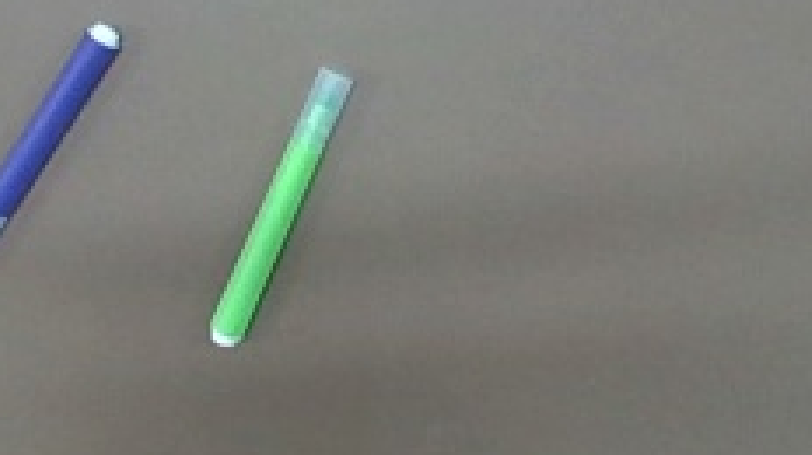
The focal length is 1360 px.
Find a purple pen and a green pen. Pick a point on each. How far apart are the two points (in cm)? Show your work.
Purple pen: at (92, 57), depth ~ 59.2 cm
Green pen: at (302, 155), depth ~ 59.3 cm
Gap across the image ~ 10.1 cm
Depth gap = 59.3 - 59.2 = 0.1 cm
Distance = sqrt(gap across the image**2 + depth gap**2) = sqrt(10.1**2 + 0.1**2) = 10.1 cm
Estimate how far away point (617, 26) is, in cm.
58.5
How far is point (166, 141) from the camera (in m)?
0.600
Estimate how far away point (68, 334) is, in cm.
61.1
